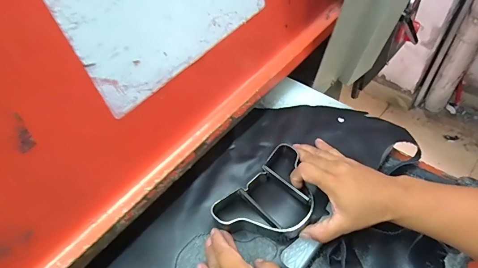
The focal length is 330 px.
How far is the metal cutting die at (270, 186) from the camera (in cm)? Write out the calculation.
Opposite edges: (215, 225), (296, 152)
Physical size ≈ 14.3 cm
Size in pixels = sqrt((296 - 215)^2 + (225 - 152)^2) = 109 px
Depth = focal length * physical size / size in pixels = 330 * 14.3 / 109 = 43.3 cm
